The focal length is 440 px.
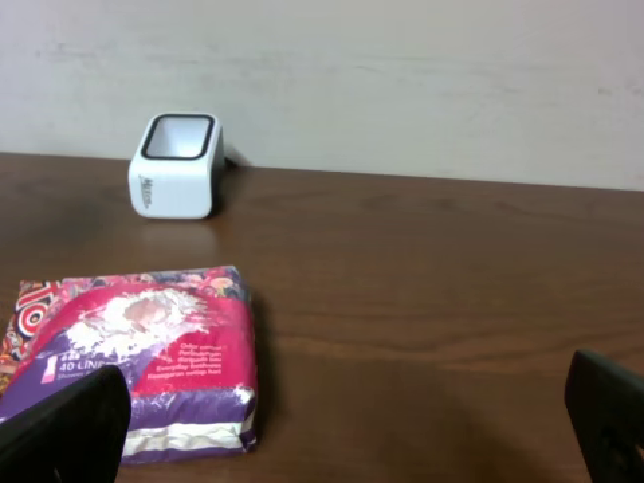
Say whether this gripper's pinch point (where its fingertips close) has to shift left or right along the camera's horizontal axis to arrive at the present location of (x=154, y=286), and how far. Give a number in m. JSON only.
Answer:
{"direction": "left", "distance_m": 0.113}

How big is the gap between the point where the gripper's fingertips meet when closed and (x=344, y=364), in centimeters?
22.7

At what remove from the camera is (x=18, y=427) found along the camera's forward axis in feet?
0.225

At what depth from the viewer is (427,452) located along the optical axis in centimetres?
25.6

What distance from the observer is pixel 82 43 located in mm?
566

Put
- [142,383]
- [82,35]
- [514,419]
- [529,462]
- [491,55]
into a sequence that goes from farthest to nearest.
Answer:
1. [82,35]
2. [491,55]
3. [514,419]
4. [529,462]
5. [142,383]

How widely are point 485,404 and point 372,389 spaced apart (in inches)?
2.96

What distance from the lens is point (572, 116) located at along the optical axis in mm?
538

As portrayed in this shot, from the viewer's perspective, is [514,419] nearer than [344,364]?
Yes

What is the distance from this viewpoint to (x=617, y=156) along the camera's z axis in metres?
0.557

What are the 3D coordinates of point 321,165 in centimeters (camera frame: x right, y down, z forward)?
(0.0, -10.7, 61.3)

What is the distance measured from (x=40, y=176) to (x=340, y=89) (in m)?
0.409

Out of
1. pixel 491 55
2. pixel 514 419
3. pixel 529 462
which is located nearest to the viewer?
pixel 529 462

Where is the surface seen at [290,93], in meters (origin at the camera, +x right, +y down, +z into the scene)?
(-0.040, -0.193, 0.566)

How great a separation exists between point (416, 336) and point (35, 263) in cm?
35.6

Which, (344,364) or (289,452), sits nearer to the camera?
(289,452)

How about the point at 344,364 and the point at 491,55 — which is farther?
the point at 491,55

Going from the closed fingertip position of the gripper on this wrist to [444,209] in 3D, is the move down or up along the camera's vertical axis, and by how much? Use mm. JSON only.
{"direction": "up", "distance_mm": 73}

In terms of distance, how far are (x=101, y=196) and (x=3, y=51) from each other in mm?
253

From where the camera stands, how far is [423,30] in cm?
51.0

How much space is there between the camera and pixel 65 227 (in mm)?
472

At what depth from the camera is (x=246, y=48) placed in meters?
0.546

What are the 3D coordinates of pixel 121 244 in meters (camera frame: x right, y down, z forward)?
(-0.202, 0.003, 0.446)

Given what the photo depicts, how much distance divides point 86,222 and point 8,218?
0.089 metres

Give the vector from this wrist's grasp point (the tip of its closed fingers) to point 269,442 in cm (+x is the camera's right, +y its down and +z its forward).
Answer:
(-3.5, 8.6, 16.7)

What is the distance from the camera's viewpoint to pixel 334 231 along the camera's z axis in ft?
1.559

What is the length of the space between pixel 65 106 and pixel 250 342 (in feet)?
1.740
